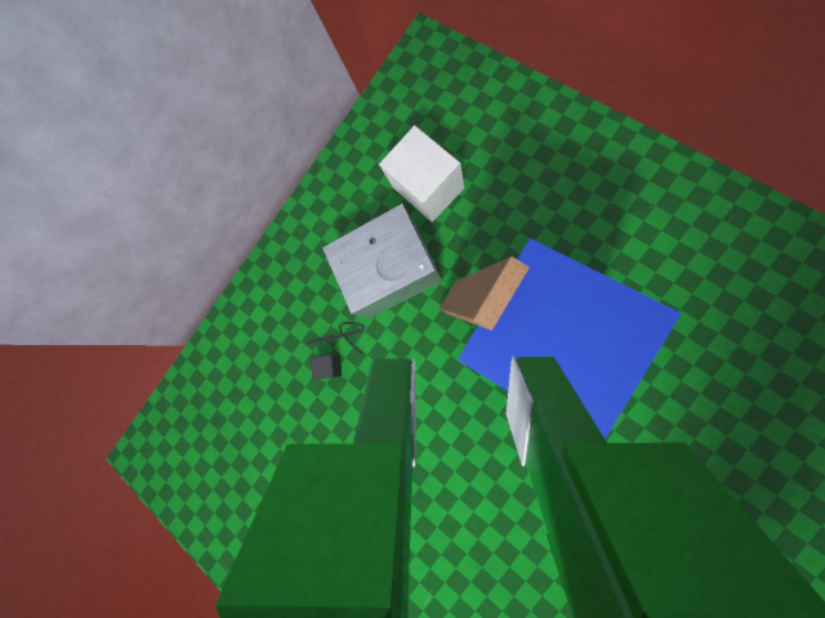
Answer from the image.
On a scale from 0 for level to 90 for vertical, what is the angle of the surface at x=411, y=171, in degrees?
0°
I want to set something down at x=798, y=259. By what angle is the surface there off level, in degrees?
0°
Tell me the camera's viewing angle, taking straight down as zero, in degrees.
14°
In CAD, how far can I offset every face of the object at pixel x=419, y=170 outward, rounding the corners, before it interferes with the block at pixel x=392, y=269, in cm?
1.6 cm
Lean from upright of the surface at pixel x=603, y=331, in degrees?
90°
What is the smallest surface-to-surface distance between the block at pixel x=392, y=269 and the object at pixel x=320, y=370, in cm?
6.2 cm
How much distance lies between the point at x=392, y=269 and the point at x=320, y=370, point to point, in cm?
16.0 cm
